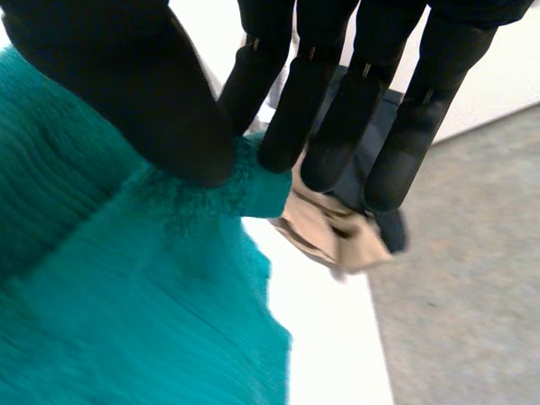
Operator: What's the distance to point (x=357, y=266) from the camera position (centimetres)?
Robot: The depth is 42.0 cm.
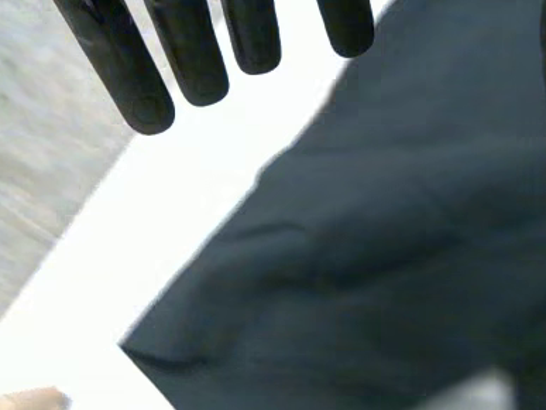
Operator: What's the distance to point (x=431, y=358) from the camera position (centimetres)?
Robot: The depth is 25.6 cm.
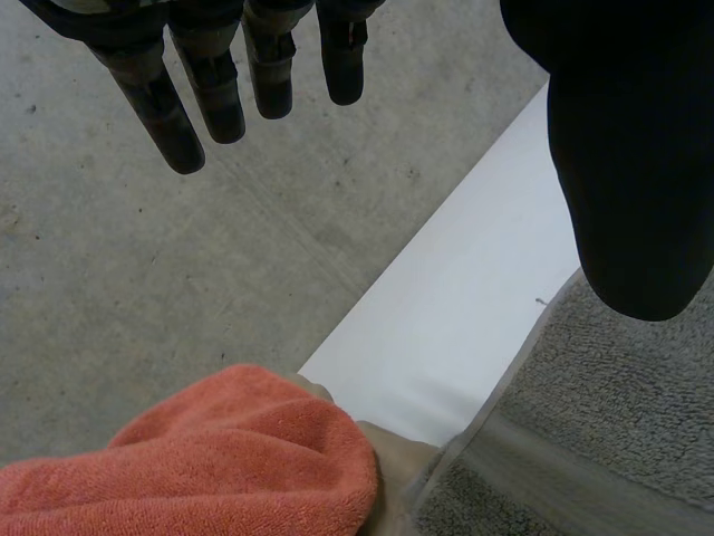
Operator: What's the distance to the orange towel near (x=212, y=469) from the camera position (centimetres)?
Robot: The depth is 26.8 cm.
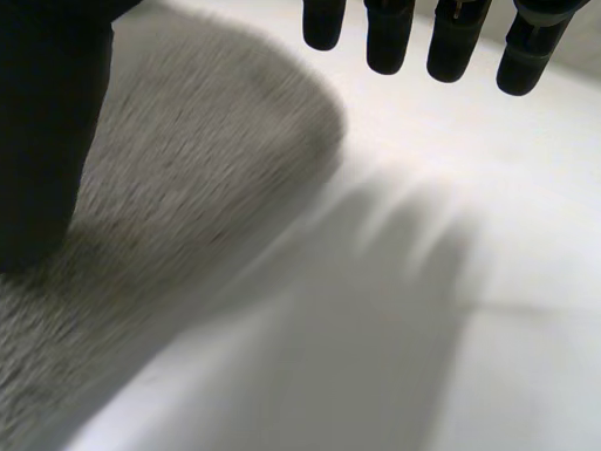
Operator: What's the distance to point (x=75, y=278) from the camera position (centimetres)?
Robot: The depth is 16.3 cm.
